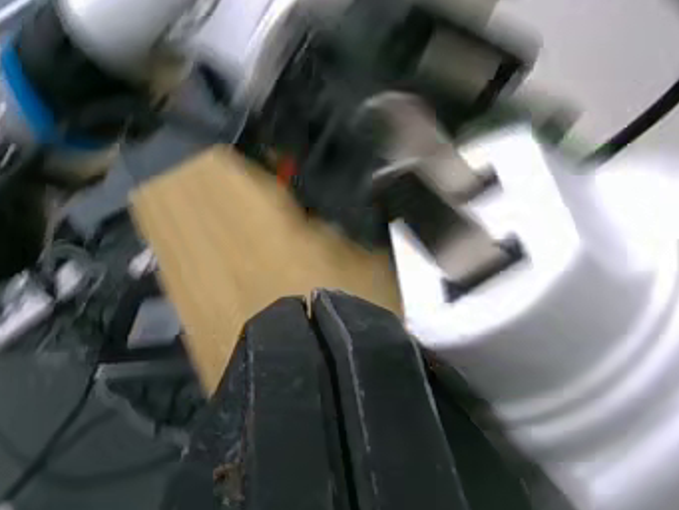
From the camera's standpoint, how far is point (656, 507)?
75 mm

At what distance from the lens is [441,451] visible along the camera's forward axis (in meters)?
0.067

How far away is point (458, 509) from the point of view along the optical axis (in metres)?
0.063

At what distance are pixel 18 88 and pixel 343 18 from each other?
0.154 m

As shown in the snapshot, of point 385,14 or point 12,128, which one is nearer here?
point 385,14

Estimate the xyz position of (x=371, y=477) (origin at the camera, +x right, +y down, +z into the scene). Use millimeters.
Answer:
(2, 18, 64)

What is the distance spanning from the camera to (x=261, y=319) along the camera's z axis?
0.084 meters

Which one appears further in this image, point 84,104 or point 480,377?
point 84,104

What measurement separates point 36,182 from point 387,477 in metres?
0.288

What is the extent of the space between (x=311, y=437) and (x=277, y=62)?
164 millimetres

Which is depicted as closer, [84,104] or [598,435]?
[598,435]

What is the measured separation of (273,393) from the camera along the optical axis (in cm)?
7.1

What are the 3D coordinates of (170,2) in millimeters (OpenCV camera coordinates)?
(-60, -89, 269)

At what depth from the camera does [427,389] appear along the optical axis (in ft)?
0.239

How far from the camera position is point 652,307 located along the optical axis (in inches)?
3.07

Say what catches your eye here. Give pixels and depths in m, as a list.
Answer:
- heater (622, 341): 0.077 m

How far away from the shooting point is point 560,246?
0.079 meters
